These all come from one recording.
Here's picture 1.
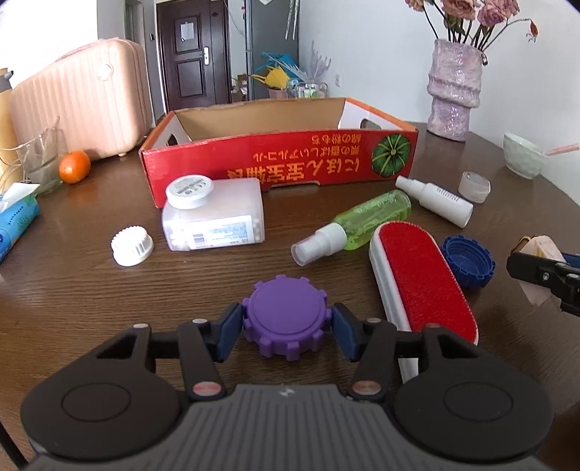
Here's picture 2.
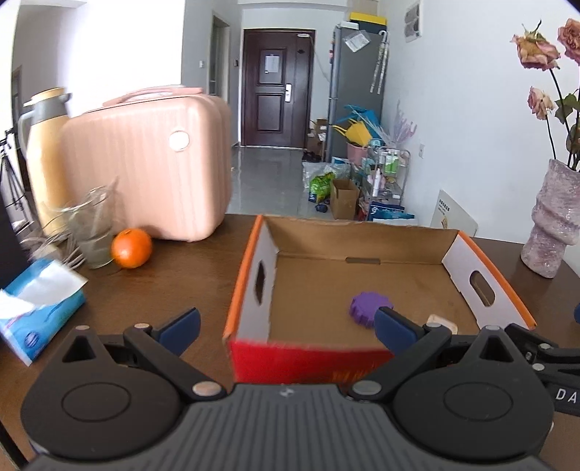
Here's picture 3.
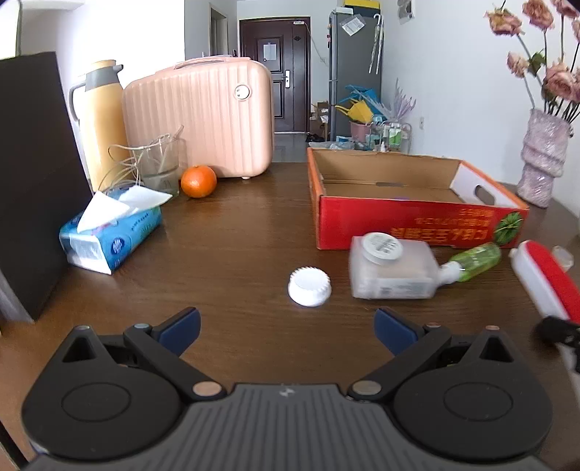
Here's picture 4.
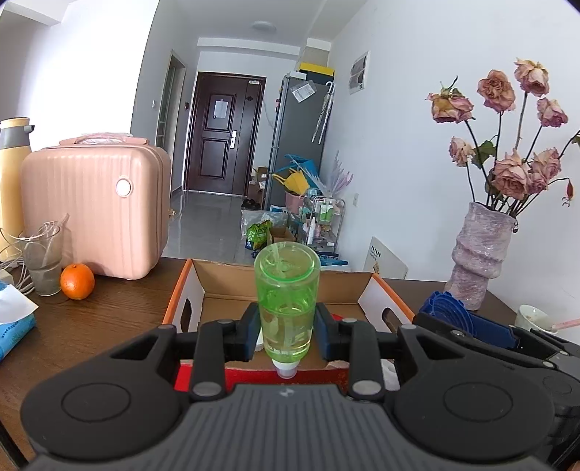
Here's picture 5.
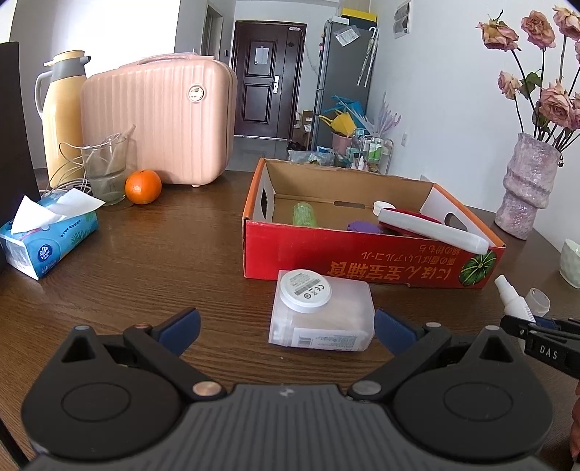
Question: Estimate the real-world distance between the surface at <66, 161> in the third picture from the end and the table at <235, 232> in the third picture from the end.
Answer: 0.299 metres

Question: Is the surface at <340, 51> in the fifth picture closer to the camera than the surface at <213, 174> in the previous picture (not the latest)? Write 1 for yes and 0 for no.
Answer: 1

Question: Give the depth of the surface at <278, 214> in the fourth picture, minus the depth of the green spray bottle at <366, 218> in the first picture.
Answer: 2.578 metres

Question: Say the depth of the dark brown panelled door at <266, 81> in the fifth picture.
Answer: 4.078 metres

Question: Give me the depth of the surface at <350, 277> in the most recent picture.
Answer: 0.286 metres

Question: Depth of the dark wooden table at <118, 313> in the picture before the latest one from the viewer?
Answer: 0.348 metres

